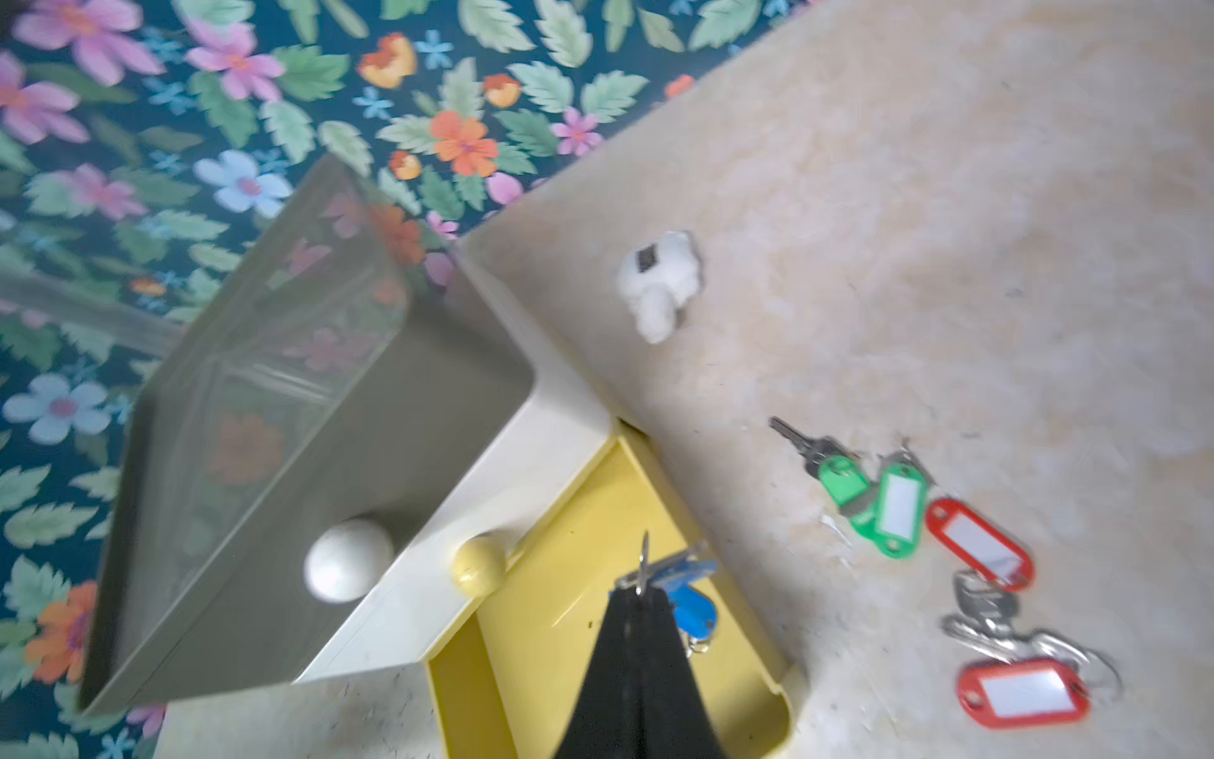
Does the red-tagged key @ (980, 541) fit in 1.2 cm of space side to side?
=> nope
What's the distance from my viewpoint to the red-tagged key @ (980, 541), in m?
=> 0.217 m from the camera.
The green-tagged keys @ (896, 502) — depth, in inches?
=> I'd estimate 9.3 in.
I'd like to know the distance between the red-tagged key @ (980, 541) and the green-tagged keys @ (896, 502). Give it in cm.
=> 3.9 cm
